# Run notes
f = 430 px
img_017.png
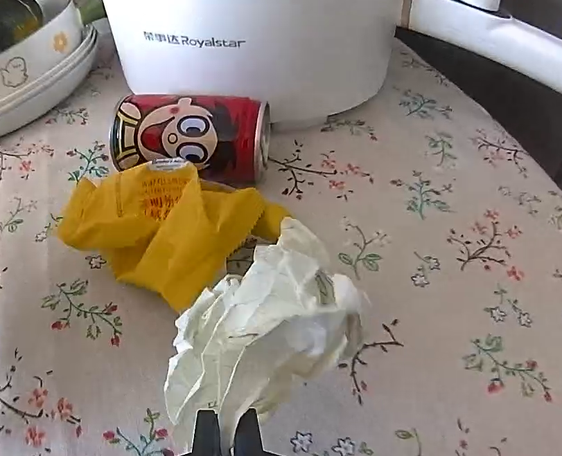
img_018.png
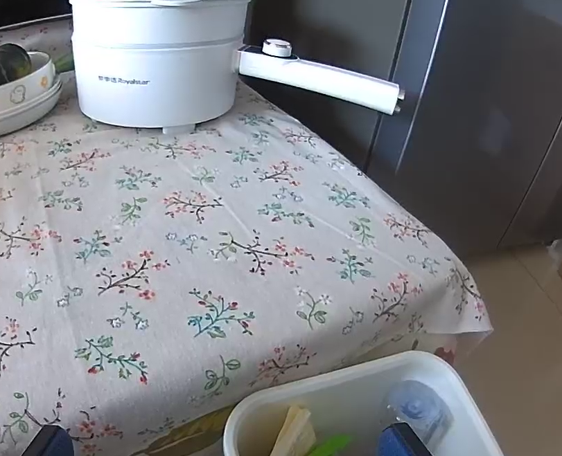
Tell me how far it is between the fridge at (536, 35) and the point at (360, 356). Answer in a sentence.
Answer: From the fridge at (536, 35) to the point at (360, 356) it is 58.6 centimeters.
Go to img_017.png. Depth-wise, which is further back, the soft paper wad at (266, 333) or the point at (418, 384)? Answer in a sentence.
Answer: Of the soft paper wad at (266, 333) and the point at (418, 384), the one farther from the camera is the point at (418, 384).
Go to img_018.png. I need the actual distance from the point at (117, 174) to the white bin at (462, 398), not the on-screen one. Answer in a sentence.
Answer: The distance from the point at (117, 174) to the white bin at (462, 398) is 40.4 centimeters.
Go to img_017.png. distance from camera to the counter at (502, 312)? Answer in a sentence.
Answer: The camera is separated from the counter at (502, 312) by 20.3 centimeters.
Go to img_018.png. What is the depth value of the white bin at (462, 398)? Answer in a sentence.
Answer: Relative to the camera, the white bin at (462, 398) sits at a depth of 33.4 centimeters.
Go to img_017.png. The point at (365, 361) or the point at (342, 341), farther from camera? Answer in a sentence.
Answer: Comparing how far the point at (365, 361) and the point at (342, 341) are from the camera, the farther is the point at (365, 361).
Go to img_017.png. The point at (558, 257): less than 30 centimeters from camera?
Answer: yes
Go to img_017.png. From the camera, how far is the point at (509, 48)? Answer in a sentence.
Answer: Relative to the camera, the point at (509, 48) sits at a depth of 23.5 centimeters.
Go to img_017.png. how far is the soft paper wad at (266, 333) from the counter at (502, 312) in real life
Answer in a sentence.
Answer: The distance of the counter at (502, 312) from the soft paper wad at (266, 333) is about 14.9 centimeters.
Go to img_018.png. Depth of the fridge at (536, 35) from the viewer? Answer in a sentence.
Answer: The distance from the camera to the fridge at (536, 35) is 54.5 centimeters.
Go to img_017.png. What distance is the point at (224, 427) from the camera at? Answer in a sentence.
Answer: The camera is separated from the point at (224, 427) by 10.8 centimeters.
